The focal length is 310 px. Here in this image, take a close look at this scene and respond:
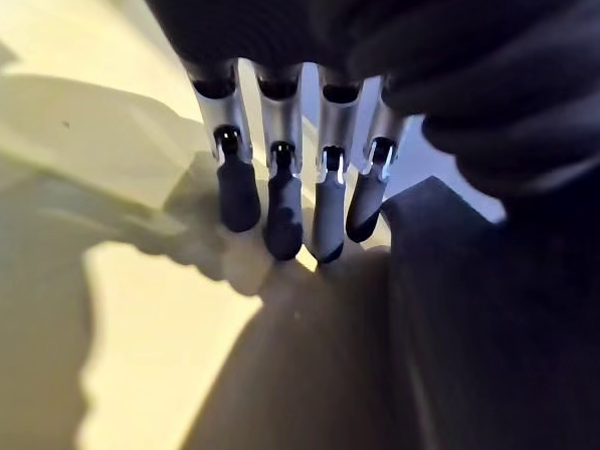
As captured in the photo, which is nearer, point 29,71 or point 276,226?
point 29,71

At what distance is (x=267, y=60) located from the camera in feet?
0.18

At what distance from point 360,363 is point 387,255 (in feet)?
0.14

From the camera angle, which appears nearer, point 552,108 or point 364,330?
point 552,108

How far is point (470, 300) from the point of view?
67 mm

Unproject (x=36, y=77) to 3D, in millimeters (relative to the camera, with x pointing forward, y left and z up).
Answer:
(62, 51, 28)

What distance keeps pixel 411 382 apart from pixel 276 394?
0.03 metres

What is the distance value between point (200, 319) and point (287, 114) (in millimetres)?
56

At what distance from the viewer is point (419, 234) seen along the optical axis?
0.09 meters

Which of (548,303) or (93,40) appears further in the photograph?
(93,40)

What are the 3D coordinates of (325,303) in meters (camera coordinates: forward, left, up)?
(0.099, -0.008, -0.025)

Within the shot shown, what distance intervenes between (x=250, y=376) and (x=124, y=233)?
0.124ft

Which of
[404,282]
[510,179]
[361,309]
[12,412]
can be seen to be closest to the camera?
[12,412]

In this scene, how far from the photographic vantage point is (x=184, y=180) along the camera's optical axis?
8.2cm

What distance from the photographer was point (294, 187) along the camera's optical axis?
100 millimetres

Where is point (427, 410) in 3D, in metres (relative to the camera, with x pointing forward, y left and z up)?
(0.061, -0.026, -0.037)

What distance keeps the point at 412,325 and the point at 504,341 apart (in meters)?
0.02

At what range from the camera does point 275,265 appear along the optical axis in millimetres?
94

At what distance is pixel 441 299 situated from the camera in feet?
0.23

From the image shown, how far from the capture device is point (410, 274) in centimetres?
8.1

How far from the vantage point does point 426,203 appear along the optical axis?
9.9cm

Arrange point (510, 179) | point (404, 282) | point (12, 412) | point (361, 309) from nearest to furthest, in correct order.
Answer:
point (12, 412), point (510, 179), point (404, 282), point (361, 309)

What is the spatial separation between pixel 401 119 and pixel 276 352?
6.8 centimetres
